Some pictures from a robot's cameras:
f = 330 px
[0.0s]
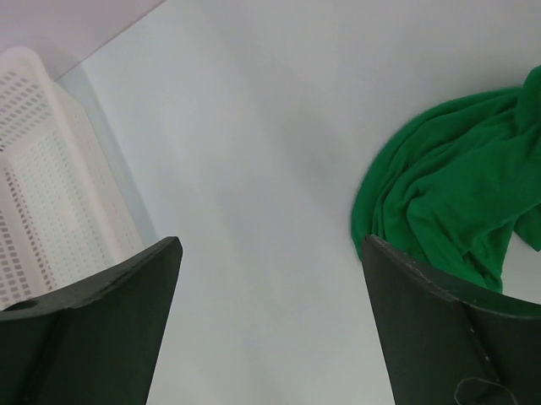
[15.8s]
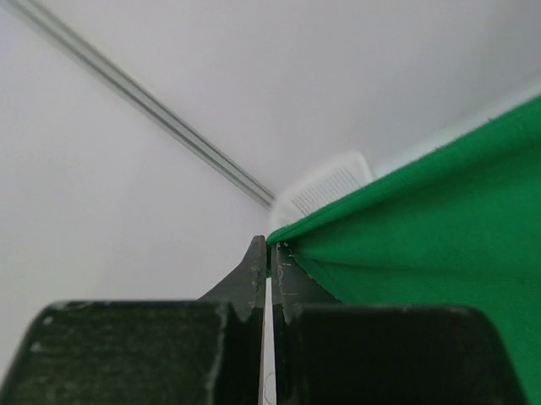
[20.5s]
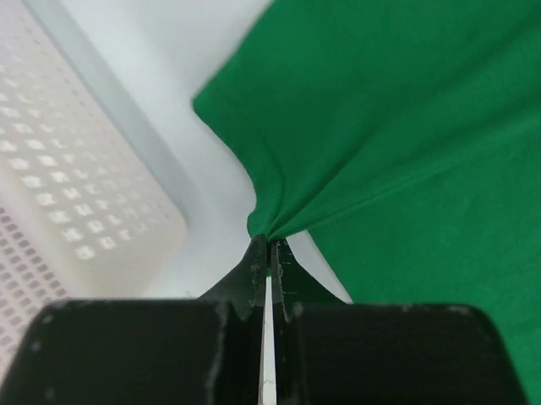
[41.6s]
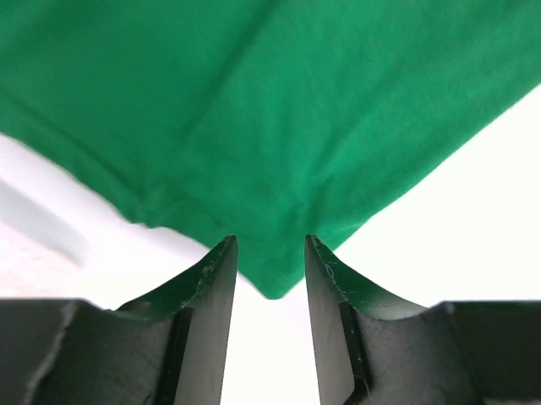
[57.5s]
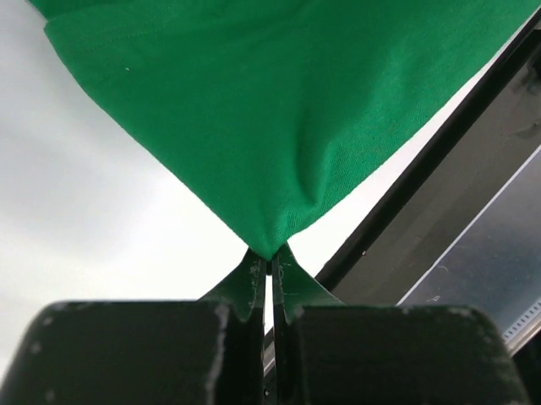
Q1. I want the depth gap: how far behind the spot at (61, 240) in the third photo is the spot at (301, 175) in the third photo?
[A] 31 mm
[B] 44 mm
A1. [B] 44 mm

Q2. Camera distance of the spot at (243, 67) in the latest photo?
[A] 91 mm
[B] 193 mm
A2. [B] 193 mm

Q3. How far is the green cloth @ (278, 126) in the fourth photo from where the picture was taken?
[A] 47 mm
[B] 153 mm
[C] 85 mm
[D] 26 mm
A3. [B] 153 mm

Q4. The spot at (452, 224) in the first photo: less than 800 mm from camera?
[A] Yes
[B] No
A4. [A] Yes

